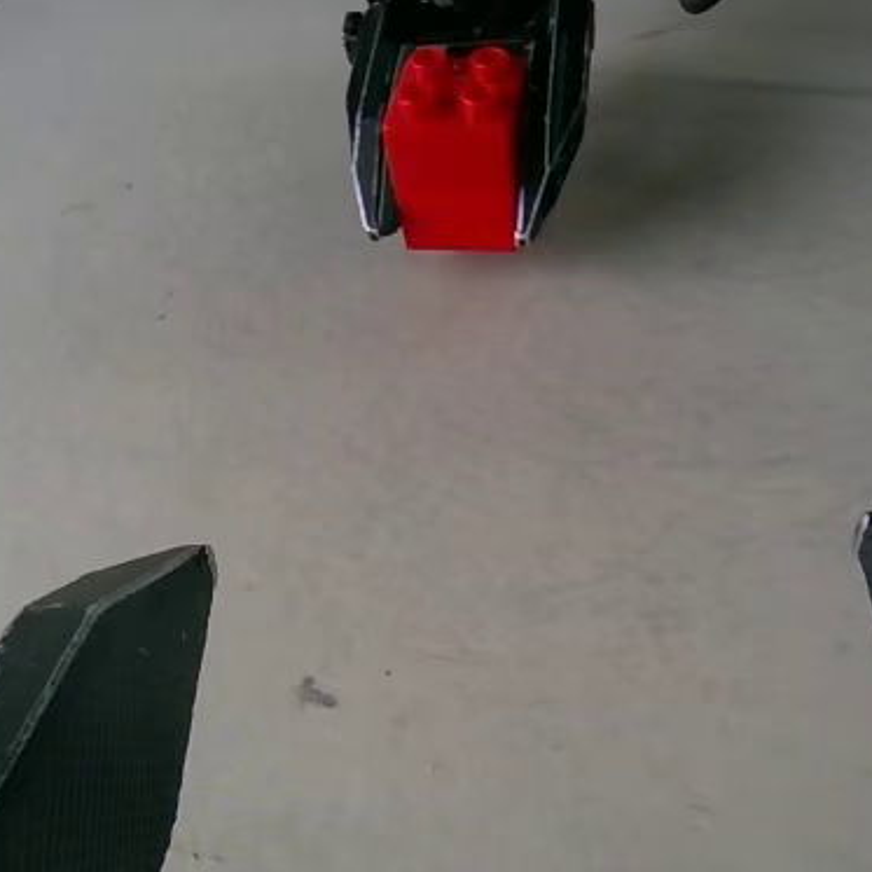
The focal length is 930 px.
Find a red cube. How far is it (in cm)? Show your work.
Pixel: (459, 118)
Opposite edges: (448, 248), (456, 54)
Apparent span = √((456 − 448)² + (248 − 54)²) = 194 px
True span ≈ 4.7 cm
Depth = focal length × true span ÷ apparent span = 930 × 4.7 ÷ 194 = 22.5 cm
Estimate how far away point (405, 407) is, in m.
0.222
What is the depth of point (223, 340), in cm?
24.4
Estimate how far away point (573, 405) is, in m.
0.219
